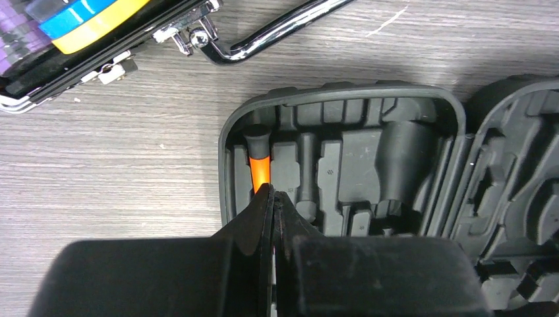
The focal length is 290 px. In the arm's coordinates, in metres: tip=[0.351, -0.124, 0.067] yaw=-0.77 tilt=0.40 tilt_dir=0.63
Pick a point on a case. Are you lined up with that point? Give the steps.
Case: pixel (402, 163)
Going straight down, the gripper lands at: (271, 171)
Error right in the picture ~ 0.090 m
Error up in the picture ~ -0.007 m (measured parallel to the ground, though from here the point appears above the landing spot)
Picture right, in the arm's axes = (cos(yaw), sin(yaw)) = (cos(-0.77), sin(-0.77)) = (0.718, -0.696)
Picture up, in the arm's axes = (-sin(yaw), cos(yaw)) = (0.696, 0.718)
Move = error right * picture right + error up * picture up = 0.090 * (0.718, -0.696) + (-0.007) * (0.696, 0.718) = (0.060, -0.068) m
Goal = tip + move = (0.351, -0.124) + (0.060, -0.068) = (0.411, -0.192) m
Length of the move = sqrt(0.060**2 + (-0.068)**2) = 0.091 m
Lined up (within 0.02 m)? 0.091 >= 0.02, so no
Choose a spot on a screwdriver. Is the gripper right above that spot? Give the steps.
Screwdriver: pixel (257, 132)
Going straight down, the gripper lands at: (271, 171)
Error right in the picture ~ -0.007 m
Error up in the picture ~ 0.025 m
Picture right, in the arm's axes = (cos(yaw), sin(yaw)) = (cos(-0.77), sin(-0.77)) = (0.718, -0.696)
Picture up, in the arm's axes = (-sin(yaw), cos(yaw)) = (0.696, 0.718)
Move = error right * picture right + error up * picture up = -0.007 * (0.718, -0.696) + 0.025 * (0.696, 0.718) = (0.012, 0.023) m
Goal = tip + move = (0.351, -0.124) + (0.012, 0.023) = (0.363, -0.101) m
Length of the move = sqrt(0.012**2 + 0.023**2) = 0.026 m
Lined up (within 0.02 m)? 0.026 >= 0.02, so no
